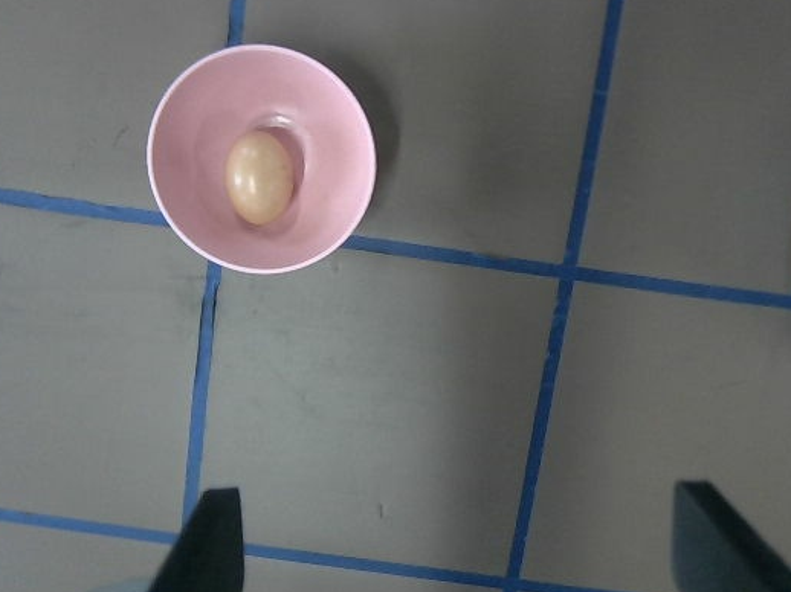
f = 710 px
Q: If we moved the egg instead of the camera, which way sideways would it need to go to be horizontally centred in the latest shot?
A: right
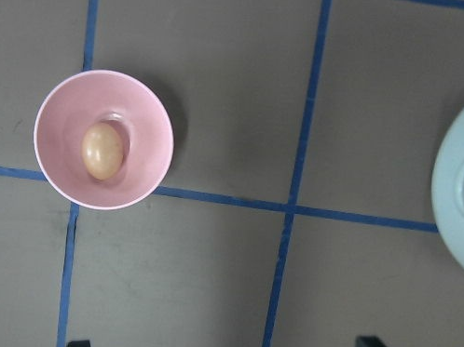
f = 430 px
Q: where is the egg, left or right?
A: left
